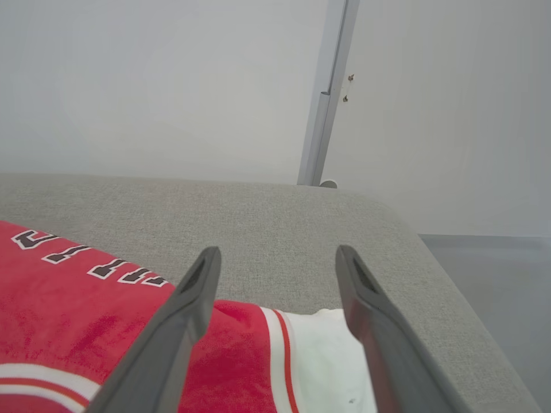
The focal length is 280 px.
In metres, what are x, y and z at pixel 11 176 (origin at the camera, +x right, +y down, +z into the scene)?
(-0.352, -0.040, 0.365)

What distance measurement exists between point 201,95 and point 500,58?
1.998 ft

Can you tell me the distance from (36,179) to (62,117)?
6.94 inches

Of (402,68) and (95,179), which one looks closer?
(95,179)

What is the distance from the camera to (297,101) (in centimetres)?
52.3

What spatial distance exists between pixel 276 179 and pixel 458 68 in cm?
43.5

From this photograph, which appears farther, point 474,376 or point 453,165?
point 453,165

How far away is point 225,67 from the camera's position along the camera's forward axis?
0.474 meters

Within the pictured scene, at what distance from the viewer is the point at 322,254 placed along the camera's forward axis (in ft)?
0.983

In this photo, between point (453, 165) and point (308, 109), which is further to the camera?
point (453, 165)

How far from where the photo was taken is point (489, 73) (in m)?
0.590

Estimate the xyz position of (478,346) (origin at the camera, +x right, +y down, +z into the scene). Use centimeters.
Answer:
(17.1, 11.8, 23.8)

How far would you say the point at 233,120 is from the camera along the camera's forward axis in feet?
1.722

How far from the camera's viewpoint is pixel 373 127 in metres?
0.628

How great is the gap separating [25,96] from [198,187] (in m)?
0.348

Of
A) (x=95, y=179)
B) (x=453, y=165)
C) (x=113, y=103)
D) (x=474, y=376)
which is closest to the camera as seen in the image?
(x=474, y=376)

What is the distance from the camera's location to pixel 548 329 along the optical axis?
2.454ft

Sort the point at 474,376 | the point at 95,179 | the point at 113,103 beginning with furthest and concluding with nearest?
the point at 113,103 > the point at 95,179 > the point at 474,376

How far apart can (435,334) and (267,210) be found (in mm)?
212

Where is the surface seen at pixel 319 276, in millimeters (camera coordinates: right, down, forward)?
(42, 67, 274)

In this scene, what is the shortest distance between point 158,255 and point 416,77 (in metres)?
0.590

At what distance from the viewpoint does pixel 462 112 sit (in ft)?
2.086

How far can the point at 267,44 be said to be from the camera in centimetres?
46.4
